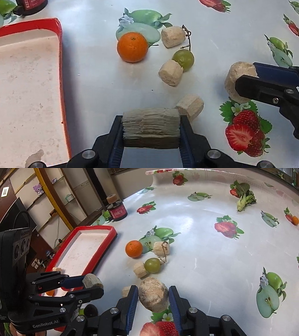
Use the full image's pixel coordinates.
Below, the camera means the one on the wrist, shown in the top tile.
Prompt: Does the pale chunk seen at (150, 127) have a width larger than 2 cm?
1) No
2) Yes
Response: 2)

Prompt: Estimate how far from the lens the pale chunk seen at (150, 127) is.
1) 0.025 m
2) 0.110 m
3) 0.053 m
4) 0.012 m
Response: 2)

